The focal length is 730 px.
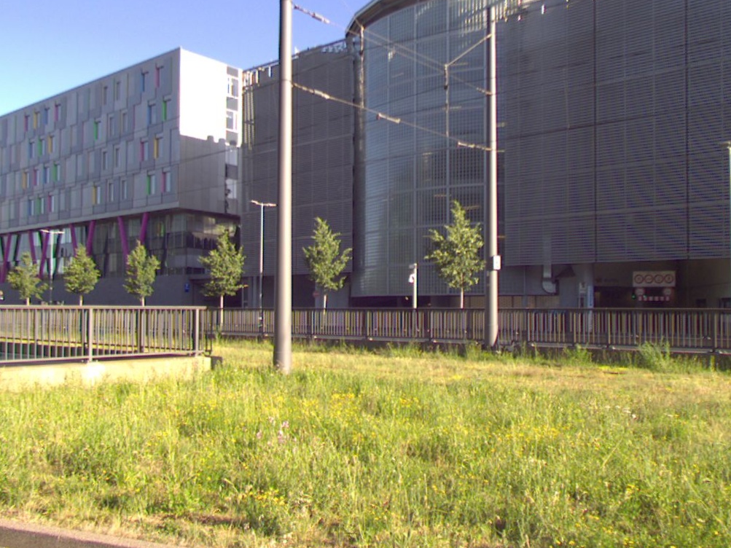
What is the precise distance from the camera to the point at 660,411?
9094 mm

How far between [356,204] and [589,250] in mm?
20153

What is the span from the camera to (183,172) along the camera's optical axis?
7482 centimetres

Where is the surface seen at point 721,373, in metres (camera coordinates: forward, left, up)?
(15.89, -7.56, -2.07)

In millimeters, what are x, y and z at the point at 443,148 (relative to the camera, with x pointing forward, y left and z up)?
(52959, -5584, 8834)

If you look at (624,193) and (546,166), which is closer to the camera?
(624,193)

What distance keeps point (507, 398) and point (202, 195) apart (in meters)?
69.7

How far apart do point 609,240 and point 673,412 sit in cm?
3808

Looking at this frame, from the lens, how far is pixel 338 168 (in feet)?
196

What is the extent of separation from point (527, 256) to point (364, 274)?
14002mm

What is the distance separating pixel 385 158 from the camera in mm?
55616

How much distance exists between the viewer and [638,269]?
171ft

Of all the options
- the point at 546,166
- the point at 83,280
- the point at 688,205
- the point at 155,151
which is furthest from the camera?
the point at 155,151

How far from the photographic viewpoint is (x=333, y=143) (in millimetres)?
63180

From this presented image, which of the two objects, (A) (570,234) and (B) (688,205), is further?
(A) (570,234)

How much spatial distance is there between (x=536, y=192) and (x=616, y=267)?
7628 millimetres

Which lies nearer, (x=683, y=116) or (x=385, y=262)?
(x=683, y=116)

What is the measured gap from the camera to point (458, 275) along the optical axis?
40547 mm

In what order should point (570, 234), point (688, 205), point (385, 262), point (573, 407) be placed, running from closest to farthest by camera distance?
point (573, 407) → point (688, 205) → point (570, 234) → point (385, 262)

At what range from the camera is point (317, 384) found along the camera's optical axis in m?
12.0

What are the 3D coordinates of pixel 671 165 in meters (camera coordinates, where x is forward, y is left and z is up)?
(43.49, -17.80, 6.13)

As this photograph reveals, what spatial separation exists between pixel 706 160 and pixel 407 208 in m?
20.0

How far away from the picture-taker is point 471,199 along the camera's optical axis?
51.4 meters
